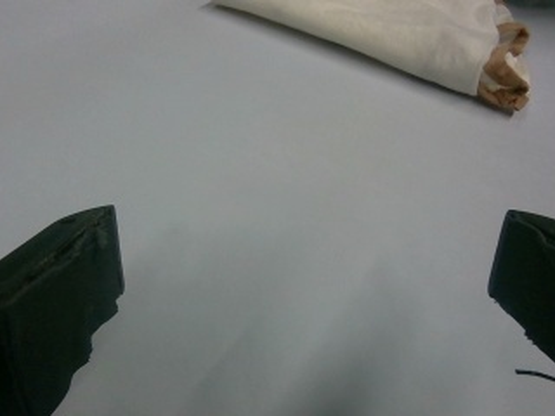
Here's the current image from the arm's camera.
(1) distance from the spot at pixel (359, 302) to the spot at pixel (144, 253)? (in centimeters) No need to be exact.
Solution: ~9 cm
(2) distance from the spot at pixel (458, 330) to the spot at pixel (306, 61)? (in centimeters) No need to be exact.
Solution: ~19 cm
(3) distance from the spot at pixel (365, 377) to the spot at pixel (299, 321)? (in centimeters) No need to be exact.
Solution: ~3 cm
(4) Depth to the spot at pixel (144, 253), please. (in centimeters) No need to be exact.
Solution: The camera is 15 cm from the spot at pixel (144, 253).
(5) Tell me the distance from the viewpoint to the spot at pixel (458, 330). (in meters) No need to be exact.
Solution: Approximately 0.14 m.
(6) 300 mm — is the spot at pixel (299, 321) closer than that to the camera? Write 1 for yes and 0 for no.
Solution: 1
